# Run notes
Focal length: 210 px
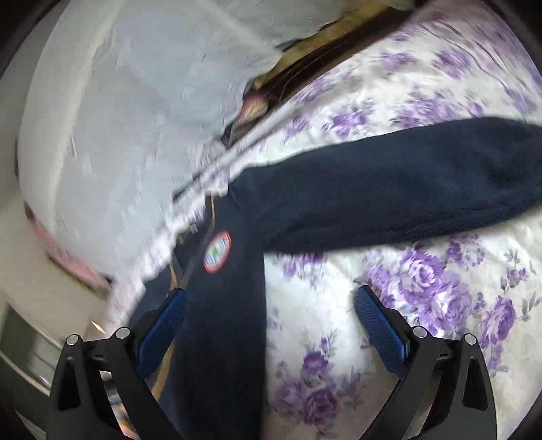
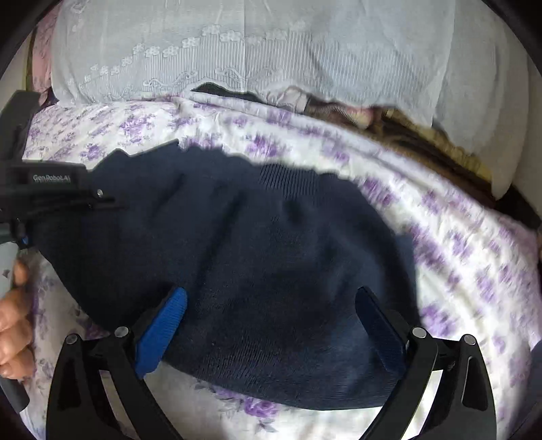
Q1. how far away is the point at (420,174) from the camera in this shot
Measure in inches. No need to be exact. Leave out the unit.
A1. 9

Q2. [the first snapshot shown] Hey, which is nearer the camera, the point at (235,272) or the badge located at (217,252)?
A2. point at (235,272)

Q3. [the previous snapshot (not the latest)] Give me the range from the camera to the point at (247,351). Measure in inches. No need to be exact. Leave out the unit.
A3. 5

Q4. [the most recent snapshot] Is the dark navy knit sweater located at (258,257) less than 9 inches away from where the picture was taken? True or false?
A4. True.

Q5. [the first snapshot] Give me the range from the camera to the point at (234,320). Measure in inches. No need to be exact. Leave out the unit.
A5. 6

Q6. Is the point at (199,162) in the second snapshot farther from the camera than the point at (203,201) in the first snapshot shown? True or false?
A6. False.

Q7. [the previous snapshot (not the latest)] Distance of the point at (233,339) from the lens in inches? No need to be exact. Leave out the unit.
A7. 6

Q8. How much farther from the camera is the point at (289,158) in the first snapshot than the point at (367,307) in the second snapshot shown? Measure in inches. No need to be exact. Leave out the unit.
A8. 6

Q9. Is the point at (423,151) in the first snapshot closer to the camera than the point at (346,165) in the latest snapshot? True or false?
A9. True.

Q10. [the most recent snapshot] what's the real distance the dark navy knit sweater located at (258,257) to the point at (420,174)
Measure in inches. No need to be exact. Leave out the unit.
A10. 10

